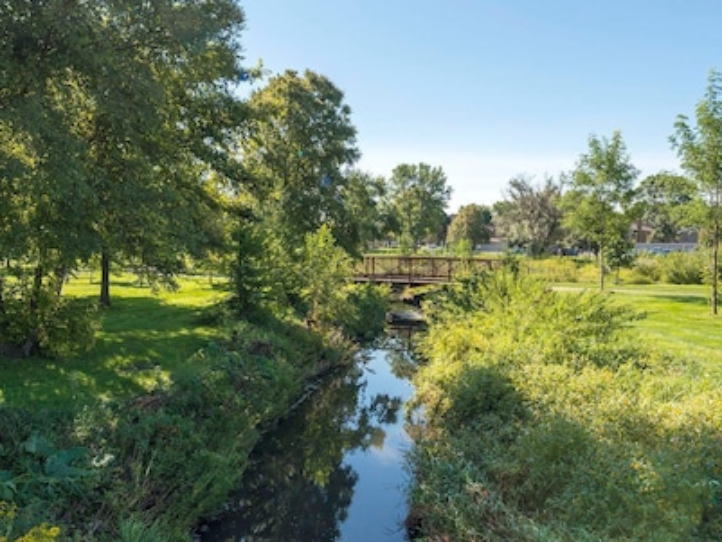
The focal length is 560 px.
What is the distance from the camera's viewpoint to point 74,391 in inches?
338

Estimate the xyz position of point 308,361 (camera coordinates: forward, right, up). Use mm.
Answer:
(14795, -1364, -2372)

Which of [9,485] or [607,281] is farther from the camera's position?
[607,281]

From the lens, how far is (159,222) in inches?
417

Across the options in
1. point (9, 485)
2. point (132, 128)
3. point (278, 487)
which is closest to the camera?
point (9, 485)

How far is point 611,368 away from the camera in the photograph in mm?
9814

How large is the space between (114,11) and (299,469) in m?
8.43

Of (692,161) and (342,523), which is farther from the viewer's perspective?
(692,161)

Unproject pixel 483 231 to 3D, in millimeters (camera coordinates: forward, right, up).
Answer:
(69403, 15491, 5019)

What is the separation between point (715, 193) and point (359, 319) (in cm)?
1237

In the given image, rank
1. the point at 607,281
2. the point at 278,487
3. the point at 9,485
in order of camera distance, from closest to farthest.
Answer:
the point at 9,485
the point at 278,487
the point at 607,281

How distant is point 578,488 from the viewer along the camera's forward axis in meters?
5.72

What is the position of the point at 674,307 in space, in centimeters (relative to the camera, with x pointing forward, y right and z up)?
(1922, 1105, -126)

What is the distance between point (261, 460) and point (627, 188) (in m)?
22.2

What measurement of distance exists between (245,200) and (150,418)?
51.3 feet

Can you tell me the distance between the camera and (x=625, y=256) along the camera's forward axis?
29.9 metres

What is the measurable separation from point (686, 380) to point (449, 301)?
1007cm

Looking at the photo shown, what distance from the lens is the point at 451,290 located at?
2048 cm

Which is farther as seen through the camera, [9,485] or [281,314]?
[281,314]

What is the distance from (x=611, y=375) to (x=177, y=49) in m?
10.4

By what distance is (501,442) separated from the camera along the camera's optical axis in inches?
299

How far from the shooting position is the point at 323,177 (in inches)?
1232

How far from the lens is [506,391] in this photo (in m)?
8.86
